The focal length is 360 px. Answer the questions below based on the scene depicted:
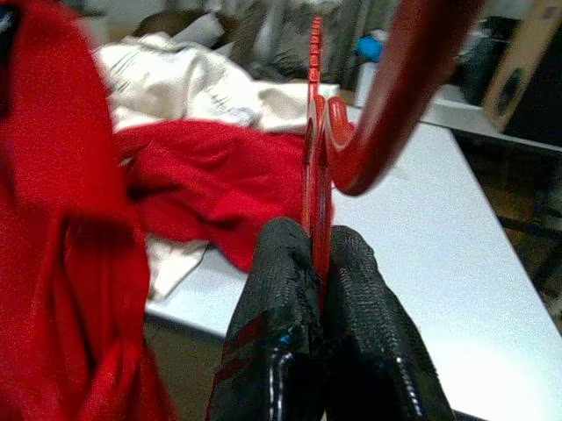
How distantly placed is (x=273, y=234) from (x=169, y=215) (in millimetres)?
239

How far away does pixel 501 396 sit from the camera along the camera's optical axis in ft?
0.83

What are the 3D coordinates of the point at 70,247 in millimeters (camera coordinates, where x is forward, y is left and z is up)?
(234, 138, -26)

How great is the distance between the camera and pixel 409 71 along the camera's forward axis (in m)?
0.06

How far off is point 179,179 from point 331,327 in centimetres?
25.6

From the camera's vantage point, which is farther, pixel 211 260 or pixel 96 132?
pixel 211 260

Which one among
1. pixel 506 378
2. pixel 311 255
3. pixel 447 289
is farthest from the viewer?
pixel 447 289

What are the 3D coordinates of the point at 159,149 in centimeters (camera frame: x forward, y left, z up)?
(31.1, 10.6, 5.2)

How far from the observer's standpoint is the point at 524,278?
1.254 ft

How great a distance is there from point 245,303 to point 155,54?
0.44 m

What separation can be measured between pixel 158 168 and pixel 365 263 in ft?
0.85

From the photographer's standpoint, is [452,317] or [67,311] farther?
[452,317]

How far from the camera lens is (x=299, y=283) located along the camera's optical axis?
0.06 meters

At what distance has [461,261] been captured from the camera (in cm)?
38.8

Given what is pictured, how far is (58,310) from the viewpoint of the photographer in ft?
0.75

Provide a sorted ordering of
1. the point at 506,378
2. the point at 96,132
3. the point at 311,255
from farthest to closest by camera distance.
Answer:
the point at 506,378 > the point at 96,132 > the point at 311,255

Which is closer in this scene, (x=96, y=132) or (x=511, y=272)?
(x=96, y=132)

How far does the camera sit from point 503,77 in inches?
37.18

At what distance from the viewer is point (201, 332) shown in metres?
0.26

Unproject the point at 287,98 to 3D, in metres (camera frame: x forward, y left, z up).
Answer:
(0.495, -0.011, 0.153)

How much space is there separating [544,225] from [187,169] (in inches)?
41.85

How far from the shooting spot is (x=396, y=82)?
5.7cm
